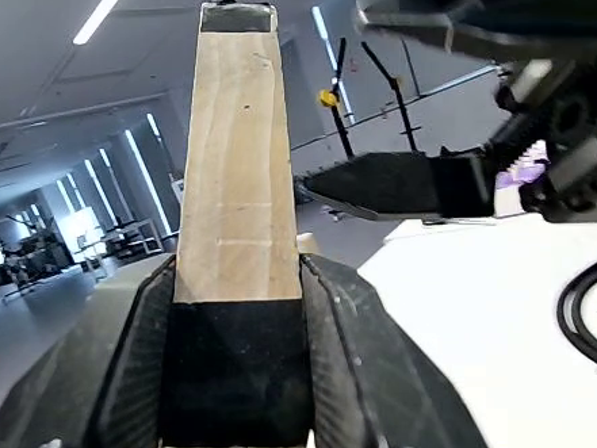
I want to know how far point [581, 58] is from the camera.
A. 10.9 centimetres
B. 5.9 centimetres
A.
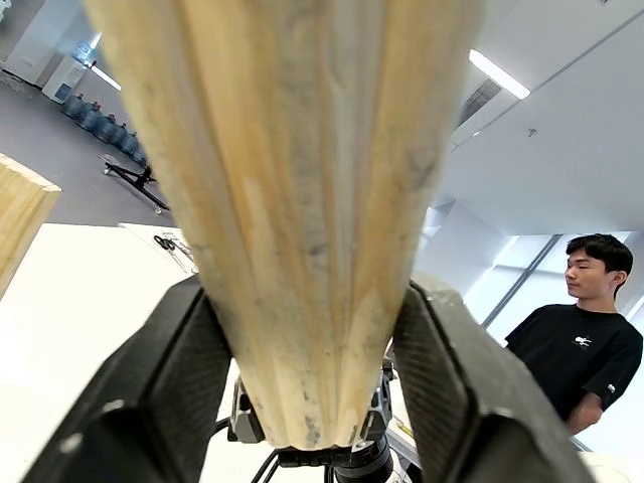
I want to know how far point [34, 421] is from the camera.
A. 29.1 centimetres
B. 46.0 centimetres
A.
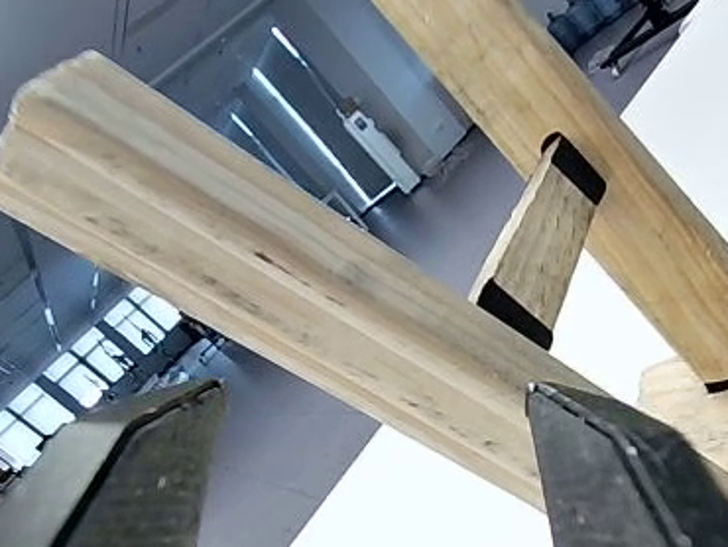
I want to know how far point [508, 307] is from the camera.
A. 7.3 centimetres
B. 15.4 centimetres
B.
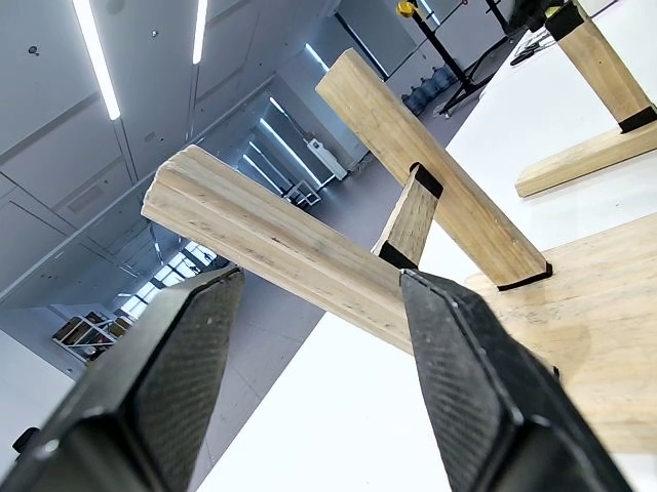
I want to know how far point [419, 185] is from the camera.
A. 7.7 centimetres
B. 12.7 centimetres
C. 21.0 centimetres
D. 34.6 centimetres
C.
